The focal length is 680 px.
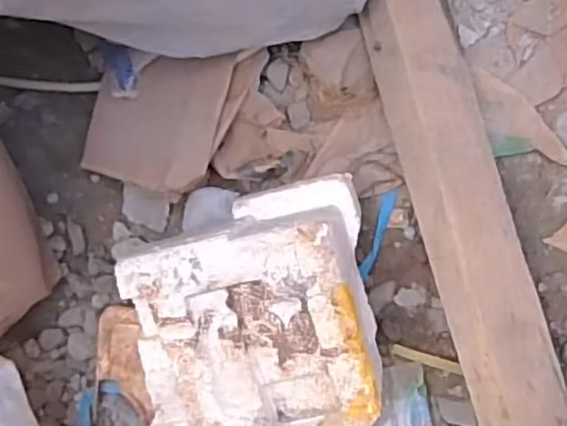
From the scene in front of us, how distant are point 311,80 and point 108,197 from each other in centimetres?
19.7

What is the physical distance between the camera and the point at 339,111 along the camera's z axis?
535 mm

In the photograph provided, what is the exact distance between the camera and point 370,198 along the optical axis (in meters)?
0.539

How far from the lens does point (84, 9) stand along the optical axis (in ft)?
1.302

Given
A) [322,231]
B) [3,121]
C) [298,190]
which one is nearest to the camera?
[322,231]

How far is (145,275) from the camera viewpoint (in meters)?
0.476

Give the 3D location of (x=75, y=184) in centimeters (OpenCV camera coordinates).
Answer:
(-17.5, -2.4, 58.3)

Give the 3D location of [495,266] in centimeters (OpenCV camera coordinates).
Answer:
(15.1, 3.8, 47.3)

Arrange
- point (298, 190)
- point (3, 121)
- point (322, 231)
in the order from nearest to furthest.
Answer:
1. point (322, 231)
2. point (298, 190)
3. point (3, 121)

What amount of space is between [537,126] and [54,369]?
0.448 meters

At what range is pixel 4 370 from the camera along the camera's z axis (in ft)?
1.635

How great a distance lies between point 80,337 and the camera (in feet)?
1.925

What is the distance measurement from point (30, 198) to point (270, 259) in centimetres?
24.3

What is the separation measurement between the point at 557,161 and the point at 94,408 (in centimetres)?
42.7

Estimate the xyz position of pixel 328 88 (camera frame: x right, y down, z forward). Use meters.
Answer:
(0.036, -0.097, 0.528)

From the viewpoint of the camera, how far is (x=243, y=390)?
19.03 inches

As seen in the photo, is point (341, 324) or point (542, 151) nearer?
point (341, 324)

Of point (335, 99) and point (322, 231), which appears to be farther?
point (335, 99)

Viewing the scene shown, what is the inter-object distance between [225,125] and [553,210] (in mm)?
266

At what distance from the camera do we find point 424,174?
487mm

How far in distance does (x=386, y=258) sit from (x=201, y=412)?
18.5cm

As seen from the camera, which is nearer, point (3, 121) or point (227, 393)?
point (227, 393)

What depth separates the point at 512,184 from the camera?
0.531m
